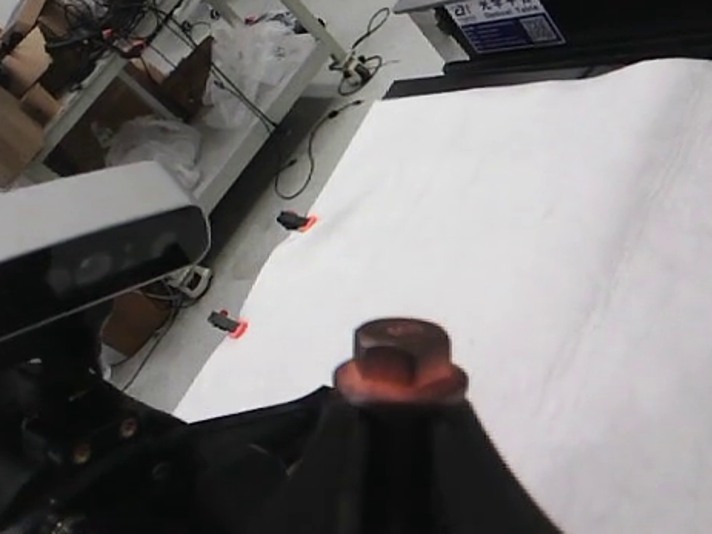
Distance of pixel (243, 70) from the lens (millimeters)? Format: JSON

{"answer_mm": 2791}

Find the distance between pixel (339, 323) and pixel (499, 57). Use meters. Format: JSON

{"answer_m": 0.356}

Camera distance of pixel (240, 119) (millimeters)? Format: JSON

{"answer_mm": 2732}

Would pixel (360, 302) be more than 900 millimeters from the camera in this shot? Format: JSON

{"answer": false}

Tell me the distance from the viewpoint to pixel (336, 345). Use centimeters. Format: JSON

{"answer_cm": 64.1}

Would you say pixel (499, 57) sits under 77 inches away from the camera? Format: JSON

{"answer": true}

